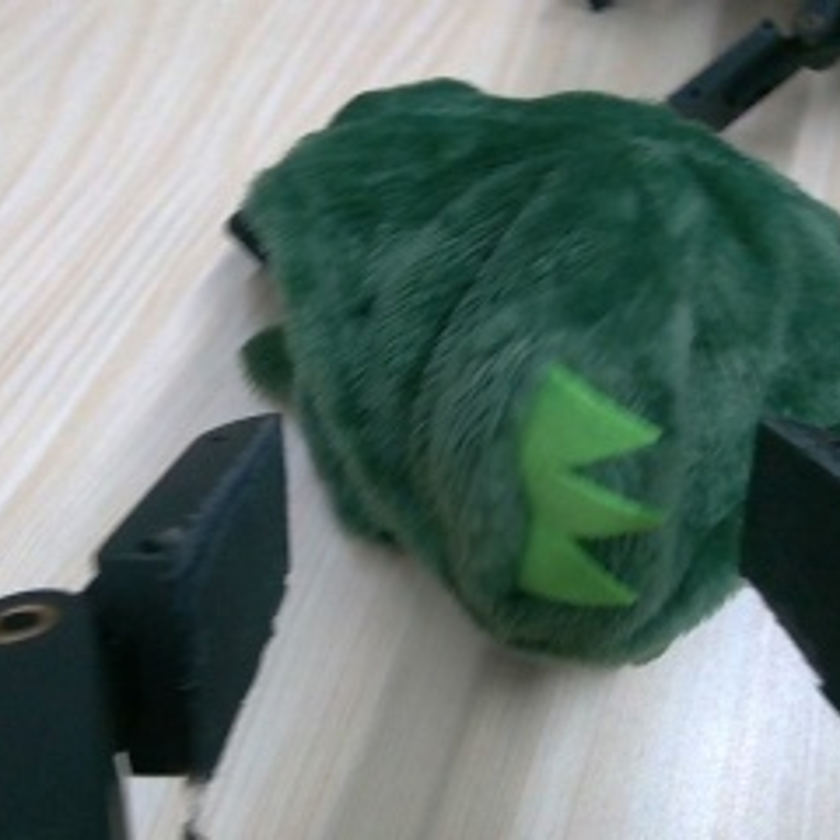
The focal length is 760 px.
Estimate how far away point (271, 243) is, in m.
0.165
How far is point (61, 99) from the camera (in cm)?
26.1
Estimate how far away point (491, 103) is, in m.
0.173
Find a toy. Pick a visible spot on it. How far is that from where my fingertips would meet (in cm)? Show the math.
Where the fingertips would meet: at (516, 470), depth ≈ 11.4 cm
Toy: at (551, 330), depth ≈ 12.8 cm
Ahead = object depth - fingertip depth = 12.8 - 11.4 = 1.4 cm
Right of the fingertips ≈ 0.7 cm
Down from the fingertips ≈ -2.3 cm
Distance = √(ahead² + right² + down²) = √(1.4² + 0.7² + (-2.3)²) = 2.8 cm
